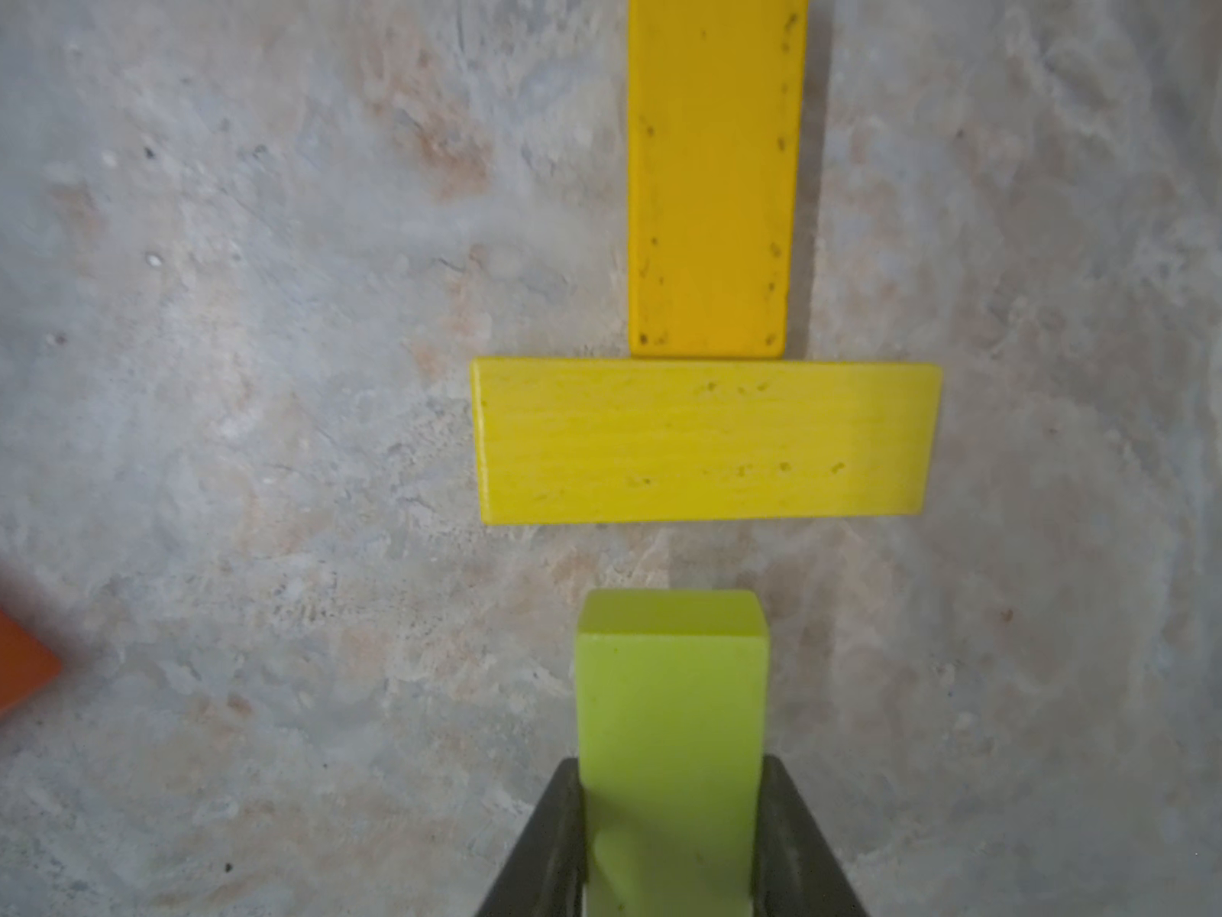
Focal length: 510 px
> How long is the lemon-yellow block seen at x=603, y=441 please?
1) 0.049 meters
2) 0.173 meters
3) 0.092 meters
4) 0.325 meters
3
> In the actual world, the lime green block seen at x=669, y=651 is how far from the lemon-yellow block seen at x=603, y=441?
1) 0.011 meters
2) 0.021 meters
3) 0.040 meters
3
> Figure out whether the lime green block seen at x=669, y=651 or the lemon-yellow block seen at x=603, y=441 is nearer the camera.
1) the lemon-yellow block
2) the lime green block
2
